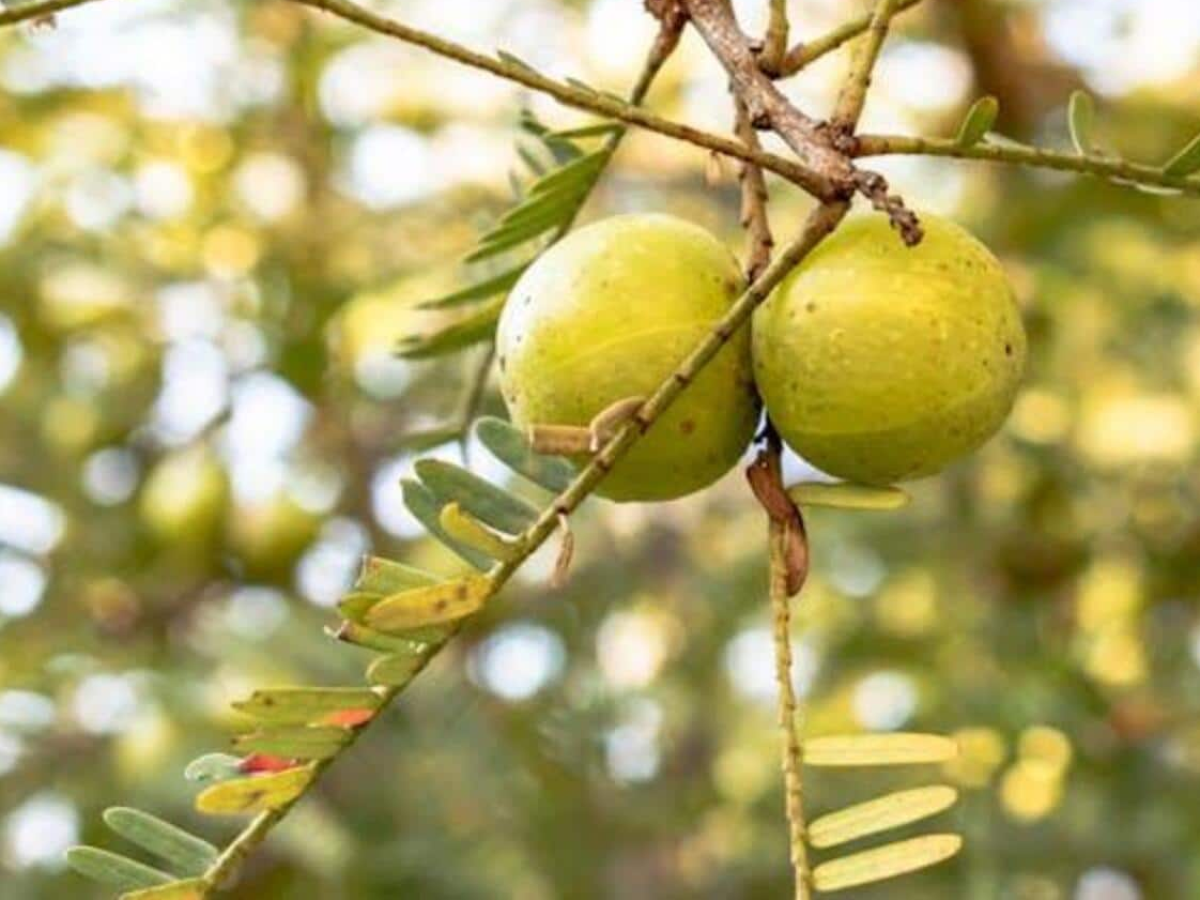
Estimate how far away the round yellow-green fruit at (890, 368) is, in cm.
46.2
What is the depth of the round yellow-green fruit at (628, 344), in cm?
46.5
